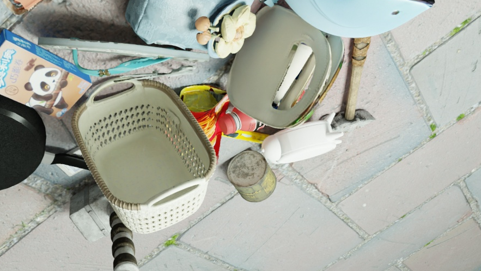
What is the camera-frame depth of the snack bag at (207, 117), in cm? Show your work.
Edge pixels: (179, 89), (218, 156)
Real span across the view ≈ 14.8 cm
Span in the image = √((218 − 179)² + (156 − 89)²) = 78 px
Focal length ≈ 500 px
Depth = focal length × real span ÷ span in the image = 500 × 14.8 ÷ 78 = 94.9 cm
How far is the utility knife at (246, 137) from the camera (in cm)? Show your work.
Edge pixels: (224, 134), (262, 142)
Real span across the view ≈ 8.1 cm
Span in the image = √((262 − 224)² + (142 − 134)²) = 39 px
Depth = focal length × real span ÷ span in the image = 500 × 8.1 ÷ 39 = 103.8 cm
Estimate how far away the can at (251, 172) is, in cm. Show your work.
Edge pixels: (236, 155), (268, 197)
Real span across the view ≈ 11.5 cm
Span in the image = √((268 − 236)² + (197 − 155)²) = 53 px
Depth = focal length × real span ÷ span in the image = 500 × 11.5 ÷ 53 = 108.5 cm
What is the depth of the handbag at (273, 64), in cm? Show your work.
Edge pixels: (309, 24), (256, 120)
Real span across the view ≈ 17.6 cm
Span in the image = √((309 − 256)² + (120 − 24)²) = 110 px
Depth = focal length × real span ÷ span in the image = 500 × 17.6 ÷ 110 = 80.0 cm
